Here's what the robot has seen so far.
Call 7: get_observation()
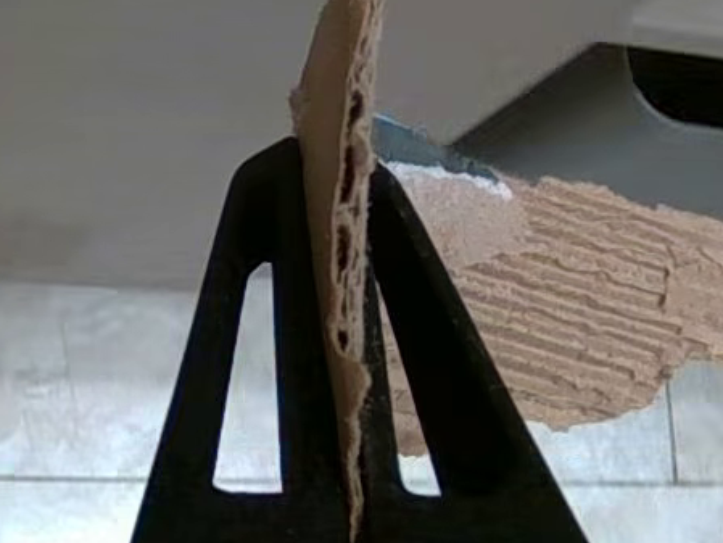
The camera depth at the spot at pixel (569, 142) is 0.543 m.
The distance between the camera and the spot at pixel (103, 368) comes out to 0.718 m.
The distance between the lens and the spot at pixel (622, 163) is 0.564 m.
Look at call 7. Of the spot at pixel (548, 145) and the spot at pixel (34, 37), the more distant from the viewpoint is the spot at pixel (548, 145).
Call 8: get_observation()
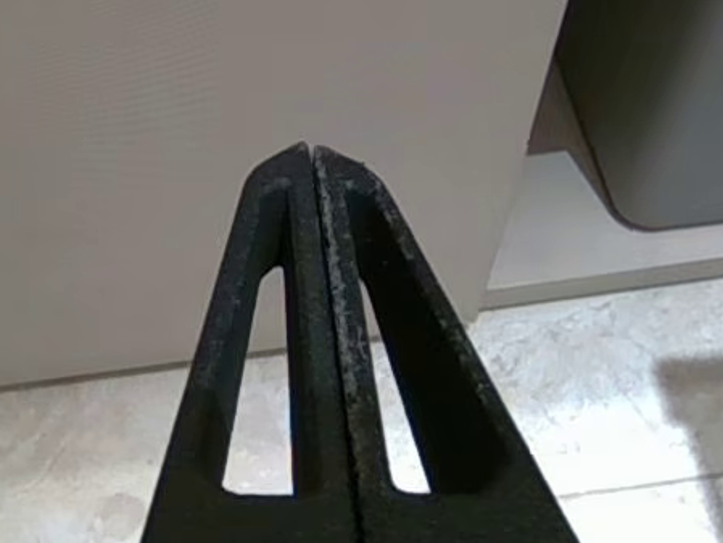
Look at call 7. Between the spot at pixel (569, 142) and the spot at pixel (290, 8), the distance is 0.279 m.
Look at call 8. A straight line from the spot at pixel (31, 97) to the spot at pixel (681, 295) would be 0.536 m long.
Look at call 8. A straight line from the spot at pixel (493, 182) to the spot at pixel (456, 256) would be 0.085 m long.
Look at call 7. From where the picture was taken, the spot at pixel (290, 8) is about 0.293 m away.
